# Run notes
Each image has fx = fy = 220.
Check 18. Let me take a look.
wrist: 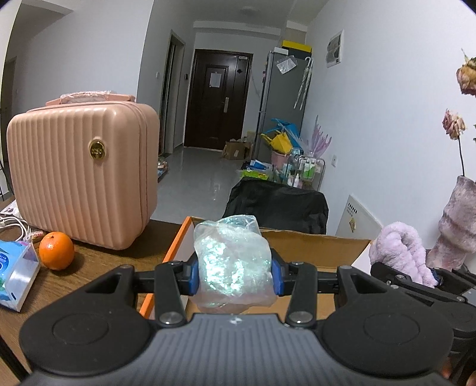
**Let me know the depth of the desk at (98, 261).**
approx. 30.3 centimetres

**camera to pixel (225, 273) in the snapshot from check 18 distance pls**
approx. 11.7 centimetres

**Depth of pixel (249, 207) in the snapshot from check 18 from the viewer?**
approx. 111.6 centimetres

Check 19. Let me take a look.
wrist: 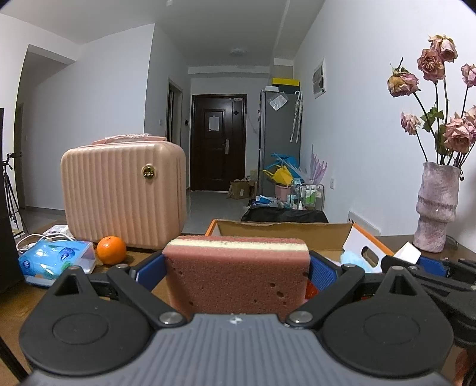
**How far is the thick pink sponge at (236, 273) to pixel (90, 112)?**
approx. 324.9 centimetres

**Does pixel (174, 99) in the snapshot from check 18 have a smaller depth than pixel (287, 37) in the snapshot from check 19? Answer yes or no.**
no

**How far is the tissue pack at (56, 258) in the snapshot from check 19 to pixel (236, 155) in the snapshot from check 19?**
approx. 457.2 centimetres

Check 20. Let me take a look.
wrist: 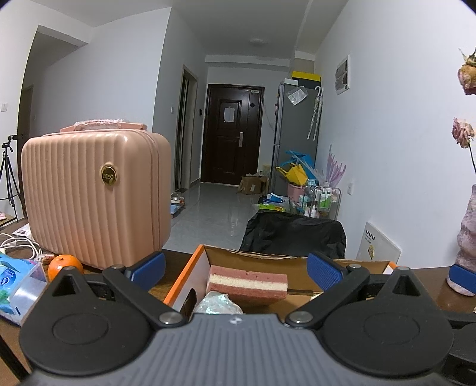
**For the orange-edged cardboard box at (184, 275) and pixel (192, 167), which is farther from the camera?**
pixel (192, 167)

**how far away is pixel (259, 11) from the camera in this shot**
approx. 207.3 centimetres

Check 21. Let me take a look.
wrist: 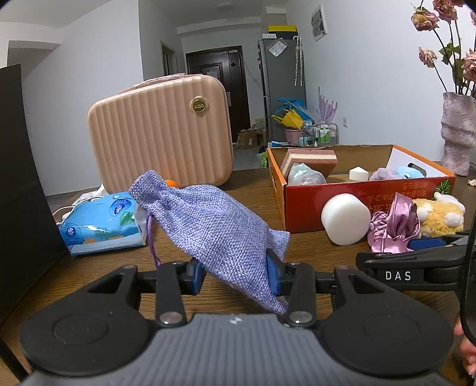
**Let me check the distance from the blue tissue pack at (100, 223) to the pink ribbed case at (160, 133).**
approx. 21.1 centimetres

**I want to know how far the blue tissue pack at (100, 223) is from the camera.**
approx. 27.7 centimetres

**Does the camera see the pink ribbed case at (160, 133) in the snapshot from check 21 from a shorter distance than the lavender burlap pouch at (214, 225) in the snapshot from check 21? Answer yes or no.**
no

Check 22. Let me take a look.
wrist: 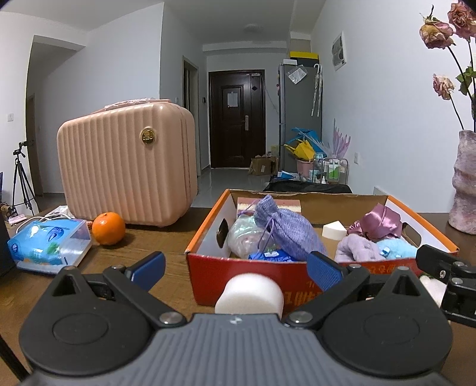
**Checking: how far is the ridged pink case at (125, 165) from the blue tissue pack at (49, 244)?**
approx. 19.6 centimetres

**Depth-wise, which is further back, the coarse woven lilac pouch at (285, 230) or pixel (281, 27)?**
pixel (281, 27)

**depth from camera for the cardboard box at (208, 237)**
approx. 26.4 centimetres

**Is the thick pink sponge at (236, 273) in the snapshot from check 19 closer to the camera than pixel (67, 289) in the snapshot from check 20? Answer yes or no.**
no

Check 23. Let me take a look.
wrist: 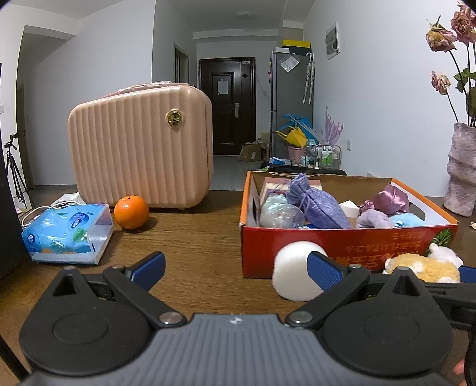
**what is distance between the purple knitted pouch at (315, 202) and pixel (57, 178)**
approx. 389.0 centimetres

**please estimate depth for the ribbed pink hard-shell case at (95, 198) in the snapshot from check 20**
approx. 27.8 centimetres

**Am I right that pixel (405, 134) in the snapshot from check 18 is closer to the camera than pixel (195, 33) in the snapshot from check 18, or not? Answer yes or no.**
yes

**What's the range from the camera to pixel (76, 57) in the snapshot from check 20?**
approx. 215.4 centimetres

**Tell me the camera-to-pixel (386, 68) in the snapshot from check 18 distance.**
approx. 88.8 centimetres

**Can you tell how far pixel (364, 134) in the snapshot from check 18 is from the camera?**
approx. 120.4 centimetres

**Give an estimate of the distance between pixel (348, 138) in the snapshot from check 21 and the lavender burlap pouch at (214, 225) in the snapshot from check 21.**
approx. 188.4 centimetres

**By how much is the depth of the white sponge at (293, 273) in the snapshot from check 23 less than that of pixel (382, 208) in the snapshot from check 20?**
88.8 centimetres

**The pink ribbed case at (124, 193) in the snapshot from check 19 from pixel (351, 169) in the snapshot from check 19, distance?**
approx. 148.0 centimetres

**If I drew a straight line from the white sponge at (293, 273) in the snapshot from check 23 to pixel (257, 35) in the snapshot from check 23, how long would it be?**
approx. 470.7 centimetres

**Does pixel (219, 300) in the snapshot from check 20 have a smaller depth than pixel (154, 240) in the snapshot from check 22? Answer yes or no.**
yes

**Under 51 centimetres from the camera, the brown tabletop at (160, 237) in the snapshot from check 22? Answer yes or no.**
yes

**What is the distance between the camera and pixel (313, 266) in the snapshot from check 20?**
approx. 12.8 centimetres

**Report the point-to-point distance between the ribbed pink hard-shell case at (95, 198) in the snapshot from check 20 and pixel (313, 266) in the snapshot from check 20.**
approx. 29.7 centimetres

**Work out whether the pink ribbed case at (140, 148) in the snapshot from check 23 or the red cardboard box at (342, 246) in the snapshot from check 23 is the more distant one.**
the pink ribbed case

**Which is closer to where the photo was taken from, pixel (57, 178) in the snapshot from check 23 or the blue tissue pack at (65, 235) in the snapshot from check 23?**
the blue tissue pack at (65, 235) in the snapshot from check 23

